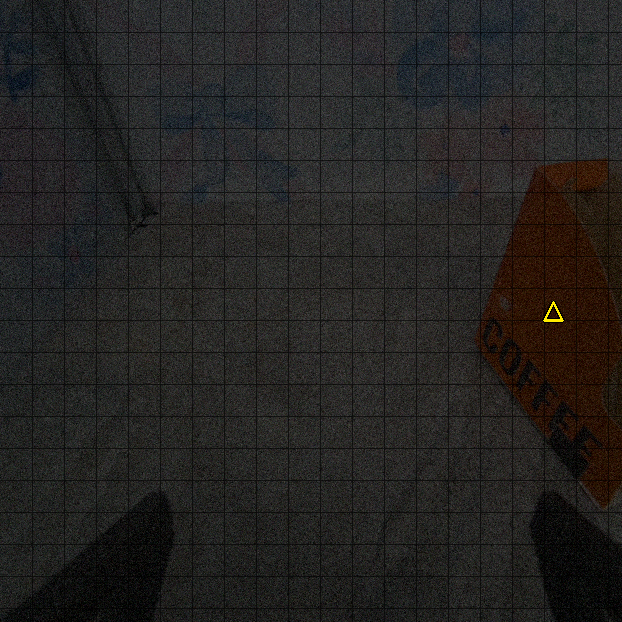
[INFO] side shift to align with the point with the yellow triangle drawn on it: right: 0.099 metres
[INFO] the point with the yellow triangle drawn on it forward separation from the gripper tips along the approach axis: 0.098 metres
